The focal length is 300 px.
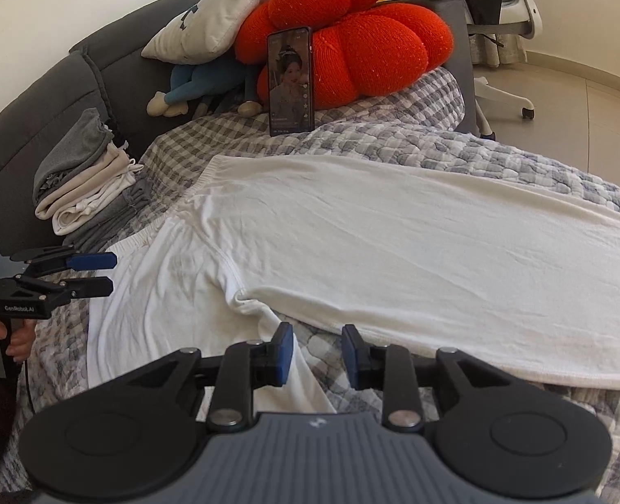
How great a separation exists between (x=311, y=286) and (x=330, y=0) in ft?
1.396

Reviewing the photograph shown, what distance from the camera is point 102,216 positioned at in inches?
16.55

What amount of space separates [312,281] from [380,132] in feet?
0.644

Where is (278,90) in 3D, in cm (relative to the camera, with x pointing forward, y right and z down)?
(39.8, -4.7, -23.6)

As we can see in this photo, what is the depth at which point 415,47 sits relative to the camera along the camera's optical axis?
1.108 feet

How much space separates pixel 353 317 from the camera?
0.186 meters

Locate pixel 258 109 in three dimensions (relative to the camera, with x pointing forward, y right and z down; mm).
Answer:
(489, -91, -250)

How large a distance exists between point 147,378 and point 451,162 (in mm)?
285

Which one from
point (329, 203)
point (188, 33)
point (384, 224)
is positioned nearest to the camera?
point (384, 224)

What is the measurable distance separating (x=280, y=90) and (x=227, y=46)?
6.17 inches

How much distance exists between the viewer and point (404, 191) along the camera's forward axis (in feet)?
0.814

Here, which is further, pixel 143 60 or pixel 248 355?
pixel 143 60

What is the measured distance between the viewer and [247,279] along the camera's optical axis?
0.241 meters

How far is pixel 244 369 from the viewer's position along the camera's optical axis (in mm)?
79

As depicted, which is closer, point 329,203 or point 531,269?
point 531,269

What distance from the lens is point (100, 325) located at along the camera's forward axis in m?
0.261

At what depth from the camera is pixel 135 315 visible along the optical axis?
24.9 cm

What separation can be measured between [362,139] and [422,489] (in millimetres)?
328

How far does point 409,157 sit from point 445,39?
275mm

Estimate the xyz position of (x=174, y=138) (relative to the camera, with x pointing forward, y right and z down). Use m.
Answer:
(0.568, -0.288, -0.239)

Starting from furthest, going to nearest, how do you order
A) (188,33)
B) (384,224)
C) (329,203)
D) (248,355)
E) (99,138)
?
(188,33) → (99,138) → (329,203) → (384,224) → (248,355)

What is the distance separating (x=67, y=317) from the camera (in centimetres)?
32.8

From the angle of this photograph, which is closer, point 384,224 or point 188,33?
point 384,224
